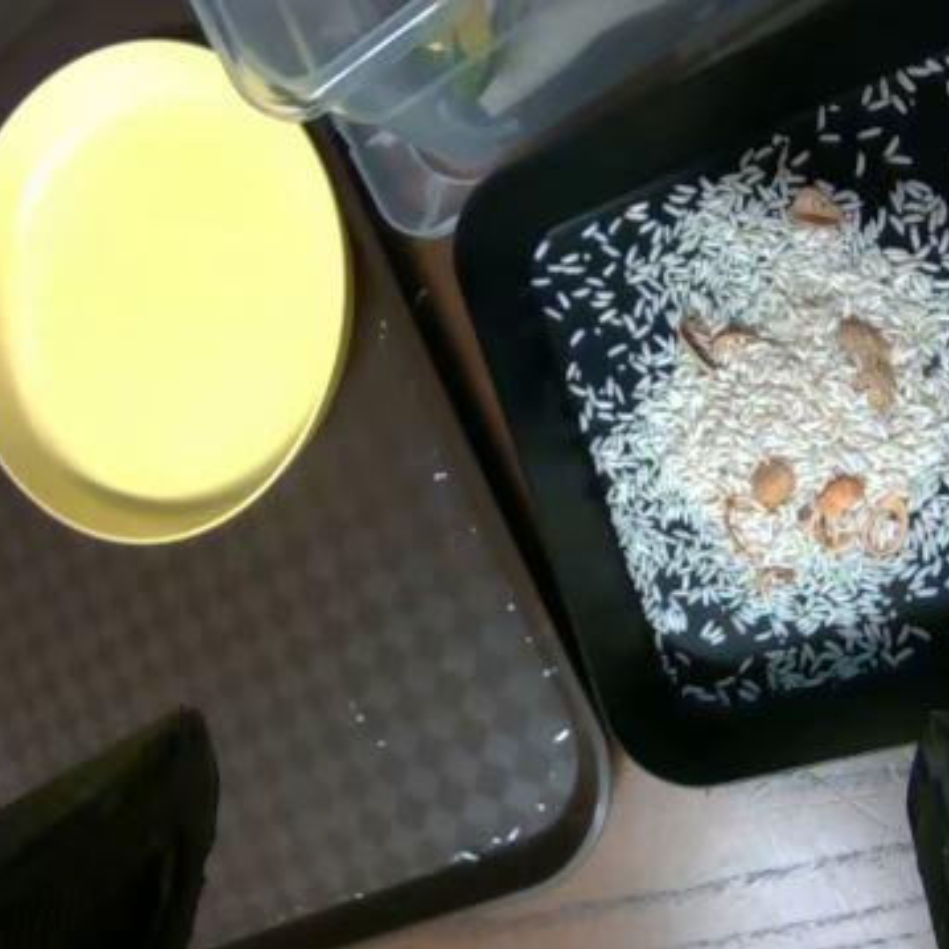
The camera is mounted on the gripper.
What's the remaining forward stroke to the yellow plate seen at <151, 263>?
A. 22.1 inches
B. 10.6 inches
B
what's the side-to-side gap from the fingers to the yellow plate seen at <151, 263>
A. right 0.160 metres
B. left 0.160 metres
B
